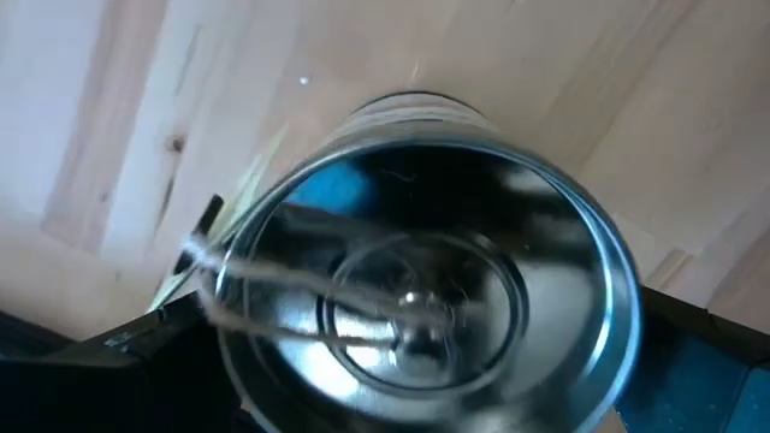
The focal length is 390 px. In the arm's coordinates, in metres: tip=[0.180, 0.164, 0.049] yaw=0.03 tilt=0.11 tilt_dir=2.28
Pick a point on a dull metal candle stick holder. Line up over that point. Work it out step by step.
Dull metal candle stick holder: at (421, 289)
Where the gripper would land: (423, 288)
Gap right in the image ~ -0.001 m
Gap up in the image ~ 0.014 m
Image right, in the arm's axes = (cos(yaw), sin(yaw)) = (cos(0.03), sin(0.03)) = (1.000, 0.030)
Image up, in the arm's axes = (-sin(yaw), cos(yaw)) = (-0.030, 1.000)
Move = gap right * image right + gap up * image up = -0.001 * (1.000, 0.030) + 0.014 * (-0.030, 1.000) = (-0.001, 0.014) m
Goal = tip + move = (0.180, 0.164) + (-0.001, 0.014) = (0.179, 0.178) m
Distance to move = sqrt((-0.001)**2 + 0.014**2) = 0.014 m
Lined up already (within 0.02 m)? 0.014 < 0.02, so yes
